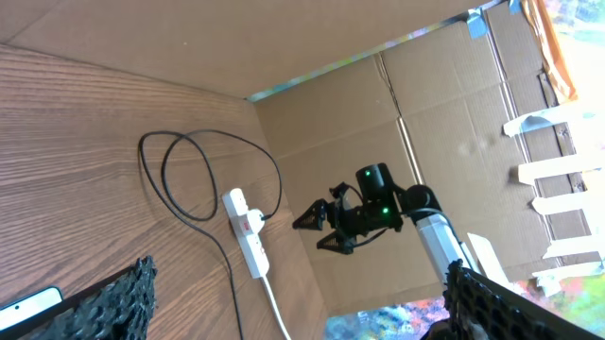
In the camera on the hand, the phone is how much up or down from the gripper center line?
Roughly 170 mm down.
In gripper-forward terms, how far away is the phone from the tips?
Roughly 134 mm.
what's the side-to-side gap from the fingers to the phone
257 mm left, more or less.
